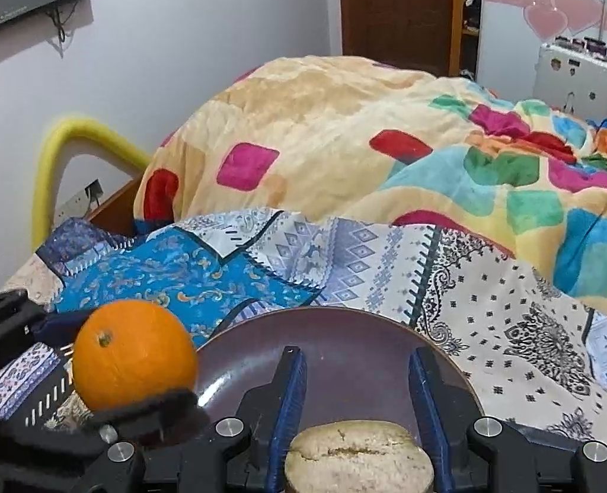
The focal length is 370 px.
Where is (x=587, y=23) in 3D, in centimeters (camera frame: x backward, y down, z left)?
(-109.4, -110.7, -127.0)

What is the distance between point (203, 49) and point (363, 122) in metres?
1.29

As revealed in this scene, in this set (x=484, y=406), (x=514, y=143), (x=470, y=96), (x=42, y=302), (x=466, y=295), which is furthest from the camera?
(x=470, y=96)

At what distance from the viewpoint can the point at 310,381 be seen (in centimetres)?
22.0

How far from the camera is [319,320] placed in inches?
9.67

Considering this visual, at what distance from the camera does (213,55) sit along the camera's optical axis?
1563mm

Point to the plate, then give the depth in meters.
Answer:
[340, 345], 0.234 meters

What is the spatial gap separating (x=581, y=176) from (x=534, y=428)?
48.0 cm

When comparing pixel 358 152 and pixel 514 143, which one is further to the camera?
pixel 514 143

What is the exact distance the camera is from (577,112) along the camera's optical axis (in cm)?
110.0

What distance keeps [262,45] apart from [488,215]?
6.192 ft

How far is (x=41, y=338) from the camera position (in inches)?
5.91

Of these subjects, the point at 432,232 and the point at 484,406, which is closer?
the point at 484,406

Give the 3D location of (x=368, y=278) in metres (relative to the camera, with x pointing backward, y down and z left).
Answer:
(-0.366, 0.032, -0.065)

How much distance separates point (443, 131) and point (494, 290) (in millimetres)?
375

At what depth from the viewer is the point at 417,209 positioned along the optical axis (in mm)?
369

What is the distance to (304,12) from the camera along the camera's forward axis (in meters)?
2.09

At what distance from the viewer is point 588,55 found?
1.00 meters
